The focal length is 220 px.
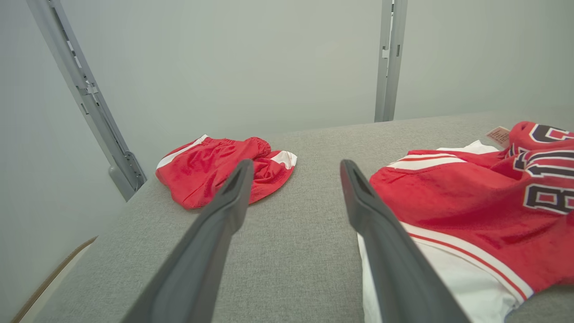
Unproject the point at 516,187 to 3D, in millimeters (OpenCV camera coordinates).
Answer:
(195, 28, 177)

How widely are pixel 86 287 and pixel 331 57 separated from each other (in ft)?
2.497

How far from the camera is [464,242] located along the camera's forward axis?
19.6 cm

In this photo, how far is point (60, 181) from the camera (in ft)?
1.760

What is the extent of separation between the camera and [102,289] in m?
0.226

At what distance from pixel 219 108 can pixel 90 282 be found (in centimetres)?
62.5

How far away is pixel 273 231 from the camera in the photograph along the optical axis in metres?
0.259

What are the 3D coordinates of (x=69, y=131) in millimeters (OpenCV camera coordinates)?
(-598, -67, 577)

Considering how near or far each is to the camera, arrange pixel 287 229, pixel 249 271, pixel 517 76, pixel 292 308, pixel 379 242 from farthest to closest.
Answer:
pixel 517 76
pixel 287 229
pixel 249 271
pixel 292 308
pixel 379 242

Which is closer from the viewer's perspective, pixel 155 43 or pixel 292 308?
pixel 292 308

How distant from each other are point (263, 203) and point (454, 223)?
21.7 cm

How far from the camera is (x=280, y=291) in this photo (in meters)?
0.204

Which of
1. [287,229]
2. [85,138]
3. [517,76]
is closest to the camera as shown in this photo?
[287,229]

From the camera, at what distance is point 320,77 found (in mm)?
736

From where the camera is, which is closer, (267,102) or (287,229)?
(287,229)

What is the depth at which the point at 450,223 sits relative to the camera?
8.33 inches

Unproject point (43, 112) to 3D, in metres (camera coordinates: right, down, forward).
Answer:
(-0.606, -0.106, 0.512)

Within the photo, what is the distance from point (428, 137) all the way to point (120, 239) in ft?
1.710

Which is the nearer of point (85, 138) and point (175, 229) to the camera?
point (175, 229)

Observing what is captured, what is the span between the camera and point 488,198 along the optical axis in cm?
18.7

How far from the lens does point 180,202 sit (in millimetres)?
303

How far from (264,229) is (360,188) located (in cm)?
20.0

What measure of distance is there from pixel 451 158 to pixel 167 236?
0.346 metres
